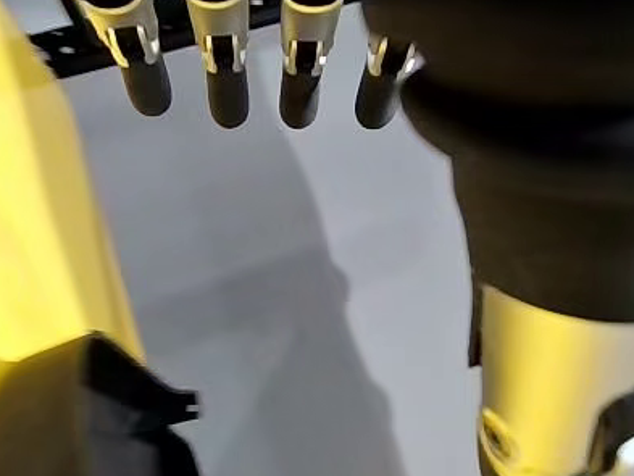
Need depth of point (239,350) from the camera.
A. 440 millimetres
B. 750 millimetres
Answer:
B
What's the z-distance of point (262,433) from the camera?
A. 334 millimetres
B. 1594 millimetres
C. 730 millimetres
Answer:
C
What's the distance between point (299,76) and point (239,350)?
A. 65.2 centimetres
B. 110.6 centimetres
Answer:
A
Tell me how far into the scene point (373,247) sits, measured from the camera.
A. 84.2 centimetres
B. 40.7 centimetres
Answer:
A
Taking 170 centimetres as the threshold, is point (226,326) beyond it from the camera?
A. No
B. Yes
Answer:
A
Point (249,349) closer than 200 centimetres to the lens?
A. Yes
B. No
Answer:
A
